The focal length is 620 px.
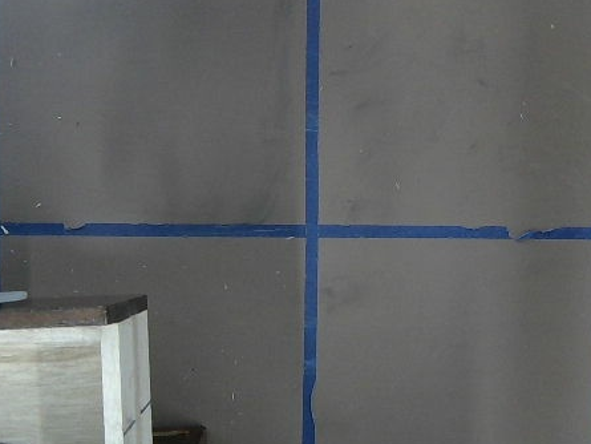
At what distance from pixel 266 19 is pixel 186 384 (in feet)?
0.940

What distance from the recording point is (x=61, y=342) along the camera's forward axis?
359 millimetres

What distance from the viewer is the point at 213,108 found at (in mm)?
476

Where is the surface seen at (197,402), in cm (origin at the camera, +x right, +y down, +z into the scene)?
(-7.7, 14.1, 47.8)

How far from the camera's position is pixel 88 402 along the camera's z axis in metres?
0.356

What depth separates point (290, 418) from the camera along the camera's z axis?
1.570ft

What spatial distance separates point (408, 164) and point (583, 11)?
0.579ft

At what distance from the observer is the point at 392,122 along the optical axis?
1.564 feet

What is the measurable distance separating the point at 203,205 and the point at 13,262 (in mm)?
152

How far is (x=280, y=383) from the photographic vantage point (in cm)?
47.8

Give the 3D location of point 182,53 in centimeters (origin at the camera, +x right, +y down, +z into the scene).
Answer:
(-8.5, -12.6, 47.5)

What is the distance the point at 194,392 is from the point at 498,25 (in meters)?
0.367

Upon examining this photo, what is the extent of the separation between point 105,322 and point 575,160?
36.6 cm

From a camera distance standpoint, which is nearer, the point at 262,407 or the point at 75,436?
the point at 75,436

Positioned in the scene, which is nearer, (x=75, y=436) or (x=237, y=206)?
(x=75, y=436)

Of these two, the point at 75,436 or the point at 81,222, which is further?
the point at 81,222

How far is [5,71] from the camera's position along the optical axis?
47.5 centimetres

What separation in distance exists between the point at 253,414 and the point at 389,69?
287 mm

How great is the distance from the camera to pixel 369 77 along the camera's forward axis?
476mm

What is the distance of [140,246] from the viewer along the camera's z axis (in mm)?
477

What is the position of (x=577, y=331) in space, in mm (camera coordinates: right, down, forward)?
(223, 87, 479)
